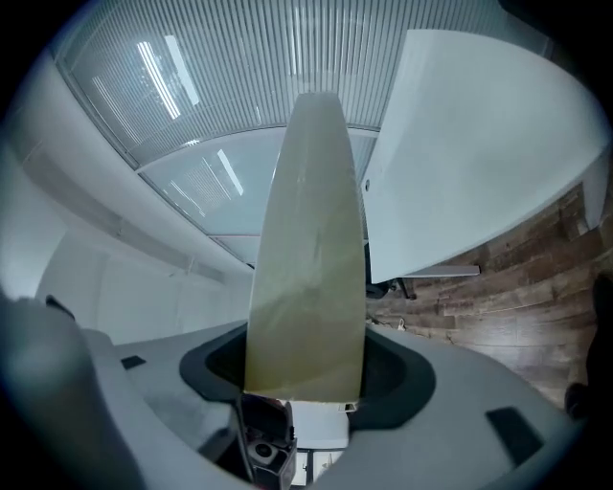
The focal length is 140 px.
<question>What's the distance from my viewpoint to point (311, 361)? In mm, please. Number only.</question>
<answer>69</answer>
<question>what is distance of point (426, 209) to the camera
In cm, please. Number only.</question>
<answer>29.7</answer>
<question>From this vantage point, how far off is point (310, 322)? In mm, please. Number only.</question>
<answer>76</answer>
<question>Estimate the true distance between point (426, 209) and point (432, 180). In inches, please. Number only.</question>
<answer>2.8</answer>
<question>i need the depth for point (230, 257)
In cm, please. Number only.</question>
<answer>224.0</answer>
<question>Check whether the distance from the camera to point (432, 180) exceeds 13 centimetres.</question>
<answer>Yes.</answer>
